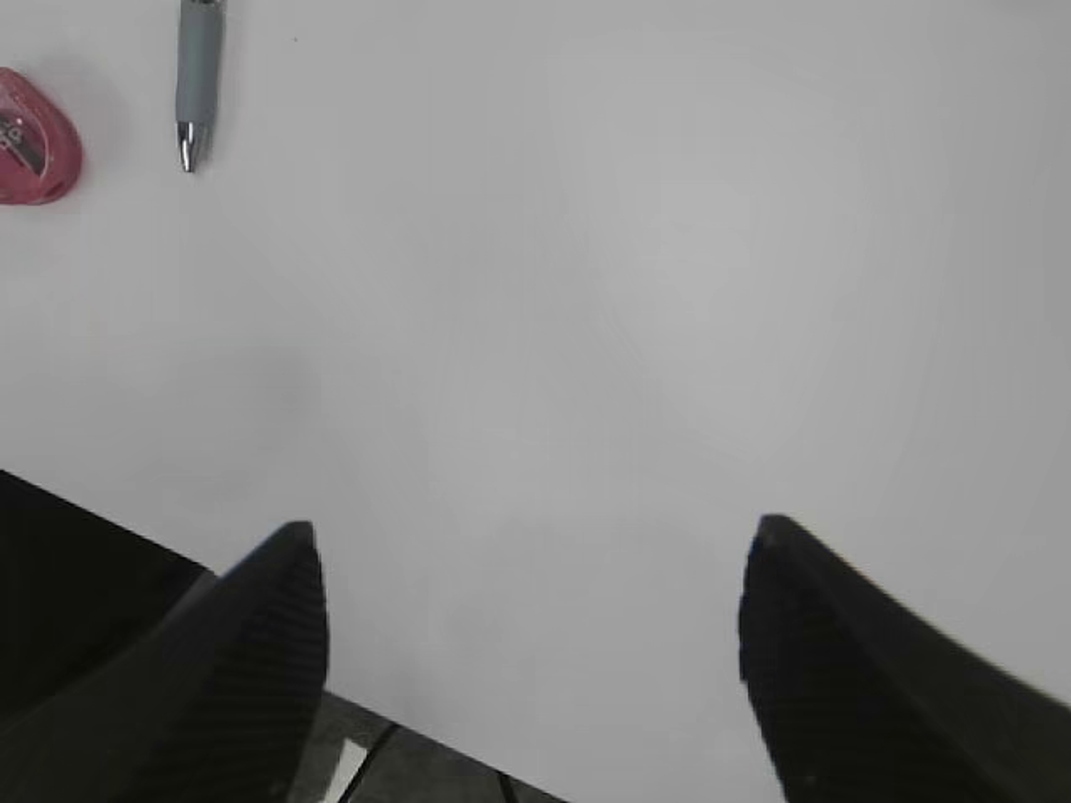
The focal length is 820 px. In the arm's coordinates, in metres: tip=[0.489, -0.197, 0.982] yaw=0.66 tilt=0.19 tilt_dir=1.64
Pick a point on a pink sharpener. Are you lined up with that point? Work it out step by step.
Pink sharpener: at (34, 141)
Spot straight below the gripper: (464, 304)
Offset right in the picture ≈ -0.137 m
Offset up in the picture ≈ 0.057 m
Picture right, in the arm's axes = (cos(yaw), sin(yaw)) = (cos(0.66), sin(0.66)) = (0.790, 0.613)
Picture up, in the arm's axes = (-sin(yaw), cos(yaw)) = (-0.613, 0.790)
Move = offset right × picture right + offset up × picture up = -0.137 × (0.790, 0.613) + 0.057 × (-0.613, 0.790) = (-0.143, -0.039) m
Goal = tip + move = (0.489, -0.197) + (-0.143, -0.039) = (0.346, -0.236) m
Distance to move = √((-0.143)² + (-0.039)²) = 0.148 m
Lined up (within 0.02 m)? 0.148 ≥ 0.02, so no
